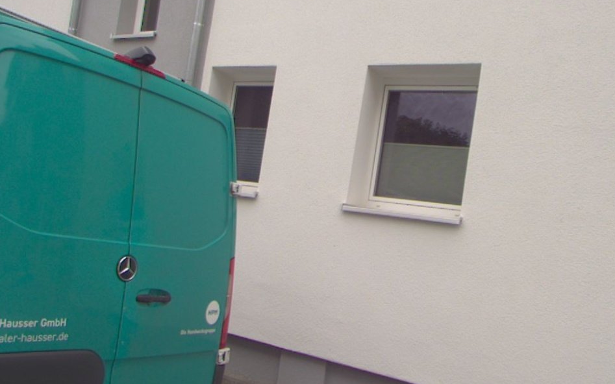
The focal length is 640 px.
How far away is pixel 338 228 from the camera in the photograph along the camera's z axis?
229 inches

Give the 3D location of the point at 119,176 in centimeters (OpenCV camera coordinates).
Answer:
(-93, -7, 326)

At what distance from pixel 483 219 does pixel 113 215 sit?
3.01 meters

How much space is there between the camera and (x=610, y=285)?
448 cm

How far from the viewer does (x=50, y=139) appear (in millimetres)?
2978

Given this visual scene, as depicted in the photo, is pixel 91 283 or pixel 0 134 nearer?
pixel 0 134

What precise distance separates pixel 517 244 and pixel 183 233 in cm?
267

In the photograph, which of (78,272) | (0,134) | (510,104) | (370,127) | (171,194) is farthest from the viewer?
(370,127)

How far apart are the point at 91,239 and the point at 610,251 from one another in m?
3.51

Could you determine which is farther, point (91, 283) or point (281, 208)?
point (281, 208)

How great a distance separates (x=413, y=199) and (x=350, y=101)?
1045mm

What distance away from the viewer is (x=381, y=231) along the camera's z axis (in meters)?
5.57

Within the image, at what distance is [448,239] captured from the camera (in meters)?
5.22

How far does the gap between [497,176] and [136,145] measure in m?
2.94

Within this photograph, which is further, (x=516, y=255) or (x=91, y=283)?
(x=516, y=255)

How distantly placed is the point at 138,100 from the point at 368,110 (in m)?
2.96

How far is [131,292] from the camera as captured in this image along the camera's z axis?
10.9 feet

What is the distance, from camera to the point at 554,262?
471cm

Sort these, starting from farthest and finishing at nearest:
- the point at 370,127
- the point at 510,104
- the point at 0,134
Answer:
the point at 370,127, the point at 510,104, the point at 0,134

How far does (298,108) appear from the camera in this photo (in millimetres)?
6282

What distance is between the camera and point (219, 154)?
392 centimetres

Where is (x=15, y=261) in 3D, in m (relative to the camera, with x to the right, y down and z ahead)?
(-1.25, 0.29, 2.81)

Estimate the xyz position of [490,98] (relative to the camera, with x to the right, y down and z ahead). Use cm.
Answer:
(149, -72, 520)
